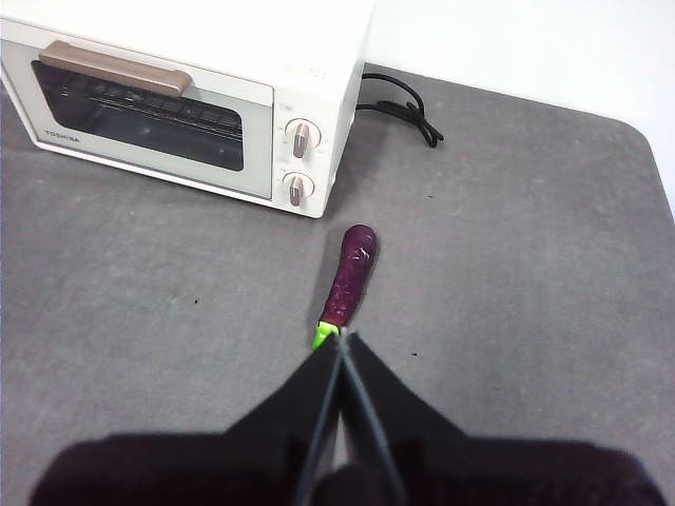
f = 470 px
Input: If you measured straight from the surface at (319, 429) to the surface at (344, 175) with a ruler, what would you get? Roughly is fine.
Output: Approximately 61 cm.
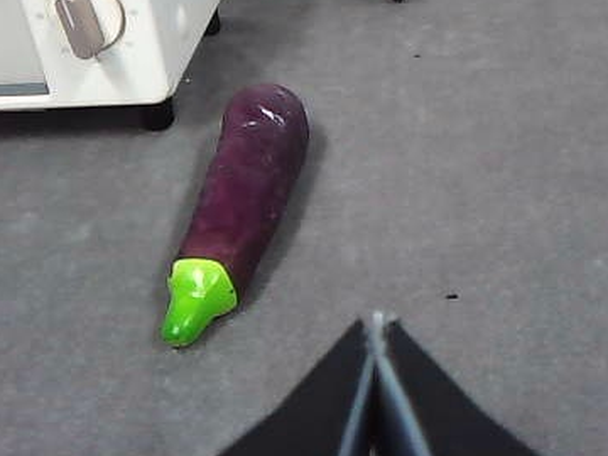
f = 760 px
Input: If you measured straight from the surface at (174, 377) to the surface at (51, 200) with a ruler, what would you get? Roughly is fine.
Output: Approximately 15 cm.
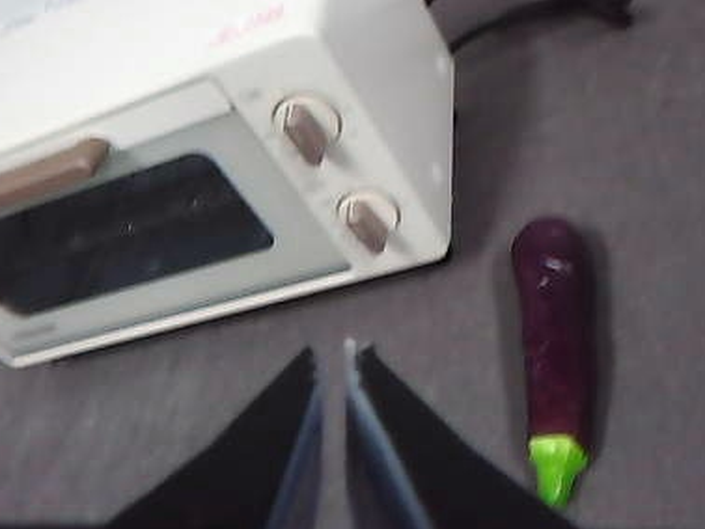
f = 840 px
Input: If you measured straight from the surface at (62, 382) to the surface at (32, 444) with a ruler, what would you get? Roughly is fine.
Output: Approximately 5 cm.
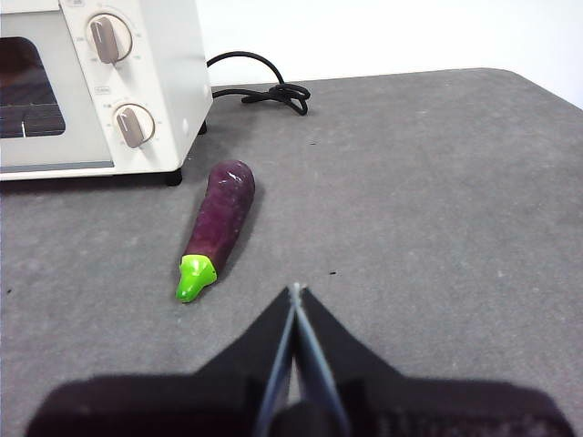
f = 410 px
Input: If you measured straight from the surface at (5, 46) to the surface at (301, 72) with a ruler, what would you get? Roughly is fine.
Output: Approximately 50 cm.
